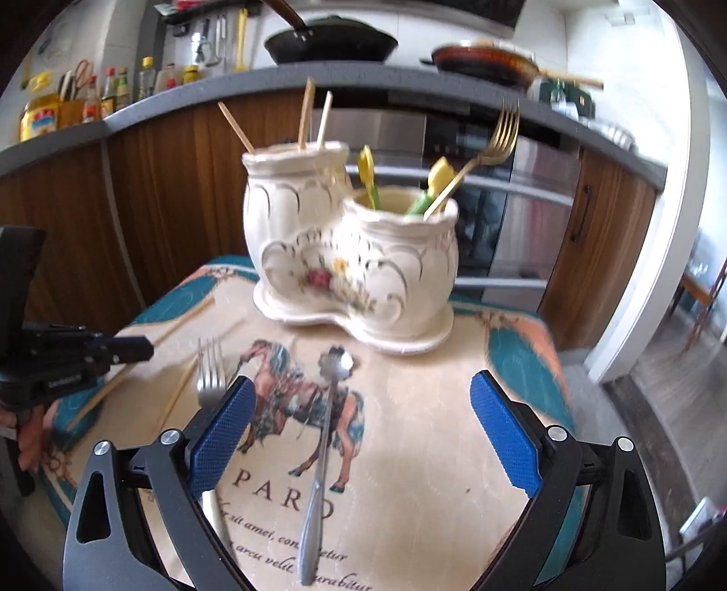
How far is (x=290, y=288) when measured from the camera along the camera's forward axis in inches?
8.45

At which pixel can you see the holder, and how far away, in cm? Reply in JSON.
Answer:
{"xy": [349, 255], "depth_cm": 18.2}

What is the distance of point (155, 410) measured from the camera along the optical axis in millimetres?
159

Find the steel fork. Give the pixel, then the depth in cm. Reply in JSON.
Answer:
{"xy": [210, 373], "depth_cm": 19.7}

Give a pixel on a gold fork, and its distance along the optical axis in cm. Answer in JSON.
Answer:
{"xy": [493, 141], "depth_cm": 17.5}

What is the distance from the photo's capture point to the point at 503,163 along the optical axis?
452 mm

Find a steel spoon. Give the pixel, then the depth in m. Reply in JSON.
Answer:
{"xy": [324, 437], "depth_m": 0.164}

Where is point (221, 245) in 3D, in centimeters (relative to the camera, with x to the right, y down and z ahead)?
(-29.0, -11.2, 51.1)

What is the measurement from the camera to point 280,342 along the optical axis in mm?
233

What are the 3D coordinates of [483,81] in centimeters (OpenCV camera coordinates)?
(31.7, -58.2, 52.2)

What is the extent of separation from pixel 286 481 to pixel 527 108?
620mm

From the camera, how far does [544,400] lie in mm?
180

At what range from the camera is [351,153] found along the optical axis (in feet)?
1.431

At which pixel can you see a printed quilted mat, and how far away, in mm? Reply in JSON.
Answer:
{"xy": [431, 455], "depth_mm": 152}

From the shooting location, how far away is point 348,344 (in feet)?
0.766

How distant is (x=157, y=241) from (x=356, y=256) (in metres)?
0.555

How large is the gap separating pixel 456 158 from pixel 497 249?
225 millimetres

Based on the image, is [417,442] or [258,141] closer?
[417,442]

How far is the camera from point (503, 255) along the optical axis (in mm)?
571

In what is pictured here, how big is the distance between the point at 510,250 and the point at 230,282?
56.1cm

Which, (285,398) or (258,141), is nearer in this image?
(285,398)

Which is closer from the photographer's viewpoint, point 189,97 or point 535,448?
point 535,448
